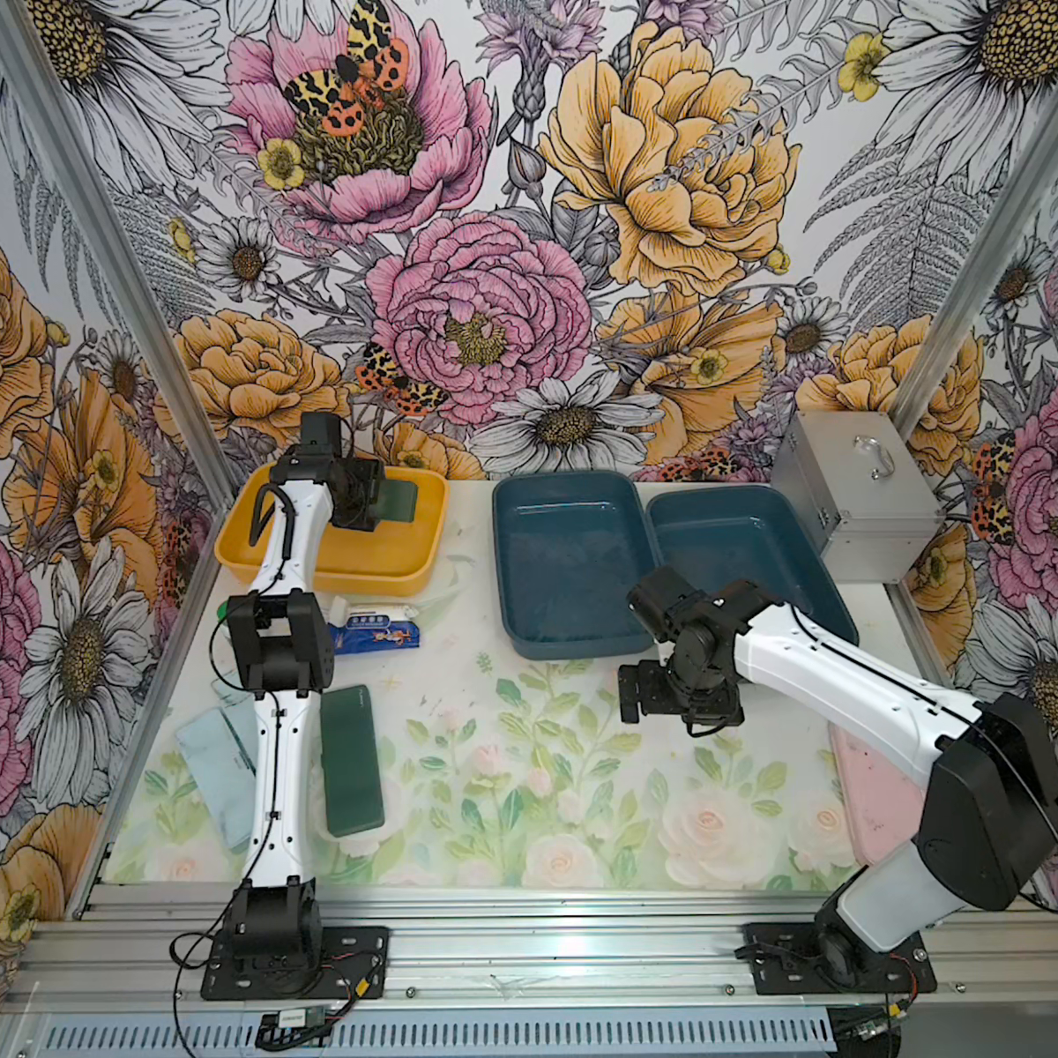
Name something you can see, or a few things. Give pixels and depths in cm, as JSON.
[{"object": "silver metal case", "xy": [849, 477], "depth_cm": 104.7}, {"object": "white slotted cable duct", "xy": [354, 1035], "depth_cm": 71.8}, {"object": "small teal plastic tray", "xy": [542, 518], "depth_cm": 117.6}]
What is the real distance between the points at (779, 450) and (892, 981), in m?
0.81
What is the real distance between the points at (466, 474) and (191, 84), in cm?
68.8
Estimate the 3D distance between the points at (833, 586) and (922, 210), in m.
0.53
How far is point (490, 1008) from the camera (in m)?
0.74
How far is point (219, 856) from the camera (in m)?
0.83
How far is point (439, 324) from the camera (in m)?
1.03
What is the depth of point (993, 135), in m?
0.83
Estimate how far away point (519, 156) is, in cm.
85.1
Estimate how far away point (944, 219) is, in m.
0.91
